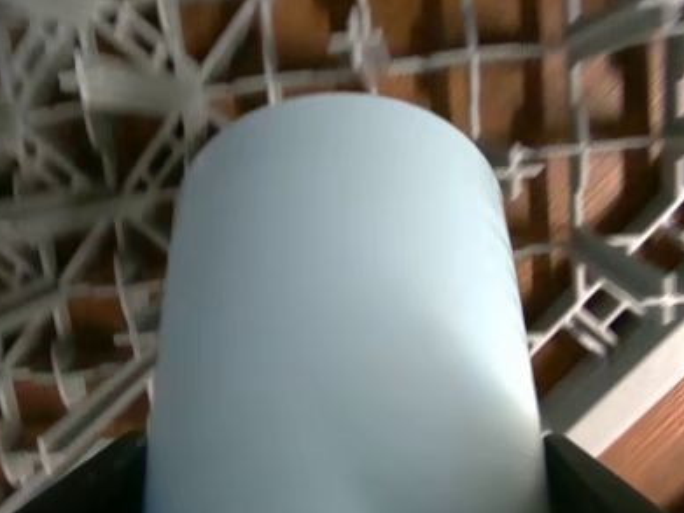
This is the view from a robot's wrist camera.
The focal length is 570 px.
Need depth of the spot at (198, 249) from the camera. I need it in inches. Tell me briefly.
Approximately 3.7 inches.

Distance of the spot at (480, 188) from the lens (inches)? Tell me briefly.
About 4.0 inches from the camera.

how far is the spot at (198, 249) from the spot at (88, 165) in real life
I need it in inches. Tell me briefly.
My estimate is 6.6 inches.

